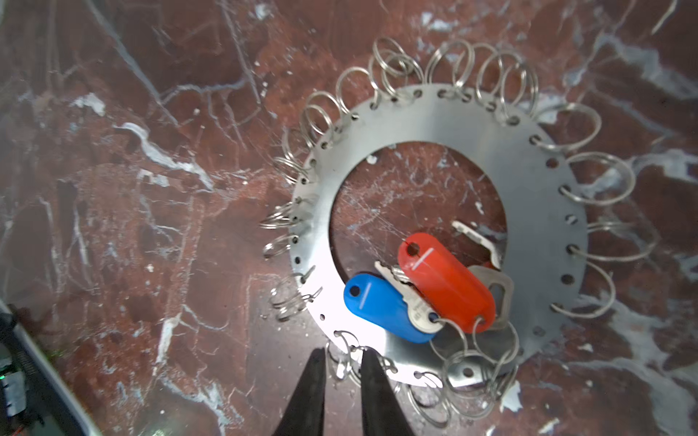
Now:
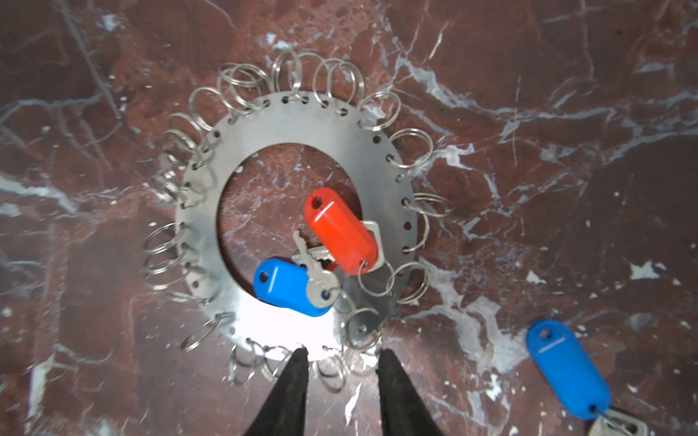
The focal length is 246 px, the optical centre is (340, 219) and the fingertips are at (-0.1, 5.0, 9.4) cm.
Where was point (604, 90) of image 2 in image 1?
out of view
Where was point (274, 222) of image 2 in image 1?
[406, 222]
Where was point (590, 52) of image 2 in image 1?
out of view
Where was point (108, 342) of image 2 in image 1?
[226, 313]
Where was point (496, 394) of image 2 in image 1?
out of view
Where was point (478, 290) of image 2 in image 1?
[696, 352]
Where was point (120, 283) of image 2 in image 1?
[242, 260]
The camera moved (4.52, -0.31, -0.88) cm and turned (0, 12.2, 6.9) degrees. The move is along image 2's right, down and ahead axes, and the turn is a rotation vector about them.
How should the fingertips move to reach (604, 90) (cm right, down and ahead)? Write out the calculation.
Same point in image 1: out of view, so can't triangulate
Estimated depth ~ 12.2 cm
Right of the camera ~ 13.1 cm
Down from the camera ~ -6.0 cm
Offset = (right, down, depth) - fingertips = (13.1, -6.0, 12.2) - (-0.1, 5.0, 9.4) = (13.2, -11.0, 2.8) cm
Between the fingers? no
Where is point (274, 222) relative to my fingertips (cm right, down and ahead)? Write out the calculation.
Same point in image 1: (406, 222)
Lens distortion: small
Without the rotation = (406, 222) rotated by (0, -12.2, -6.9) degrees = (352, 217)
Parallax in x = 352 - 274 = 78 px
Pixels from centre = 352 - 340 = 12 px
Depth = (focal length * move right - pixels from centre * move ahead) / parallax = (246 * 4.52 - 12 * (-0.88)) / 78 = (1111.92 - (-10.56)) / 78 = 1122.48 / 78 = 14.4 cm
Right of the camera = (x - centre x) * depth / focal length = (274 - 340) * 14.4 / 246 = -3.9 cm
Down from the camera = (y - centre y) * depth / focal length = (222 - 219) * 14.4 / 246 = 0.2 cm
Offset = (right, down, depth) - fingertips = (-3.9, 0.2, 14.4) - (-0.1, 5.0, 9.4) = (-3.8, -4.8, 5.0) cm
Between the fingers? no
